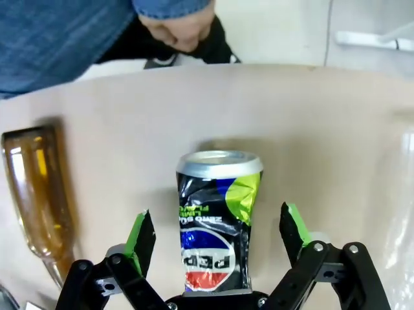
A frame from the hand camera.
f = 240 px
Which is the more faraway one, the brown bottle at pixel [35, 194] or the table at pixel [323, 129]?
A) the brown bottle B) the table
A) the brown bottle
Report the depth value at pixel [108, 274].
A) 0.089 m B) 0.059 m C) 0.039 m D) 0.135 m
A) 0.089 m
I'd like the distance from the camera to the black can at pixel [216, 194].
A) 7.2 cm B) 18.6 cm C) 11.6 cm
C) 11.6 cm
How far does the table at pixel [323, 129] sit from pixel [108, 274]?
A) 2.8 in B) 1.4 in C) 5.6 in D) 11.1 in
C) 5.6 in
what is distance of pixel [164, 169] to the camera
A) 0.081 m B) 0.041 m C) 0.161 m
C) 0.161 m
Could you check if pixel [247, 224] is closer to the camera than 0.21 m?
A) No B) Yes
B) Yes
